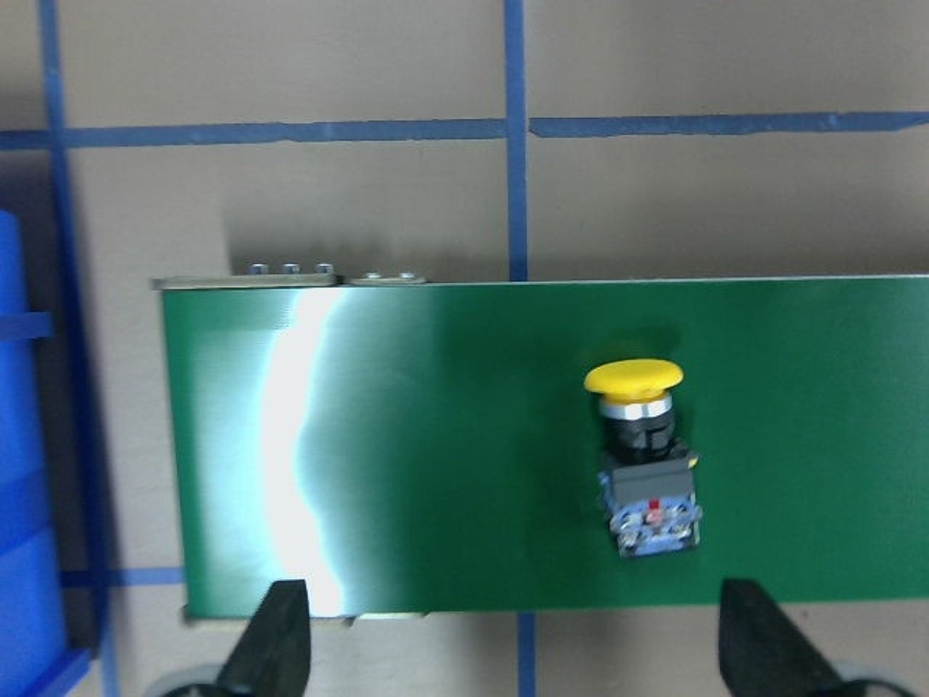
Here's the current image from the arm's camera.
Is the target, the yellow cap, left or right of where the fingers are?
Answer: right
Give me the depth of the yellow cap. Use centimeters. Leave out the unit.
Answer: 28
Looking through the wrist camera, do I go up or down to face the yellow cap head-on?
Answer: up
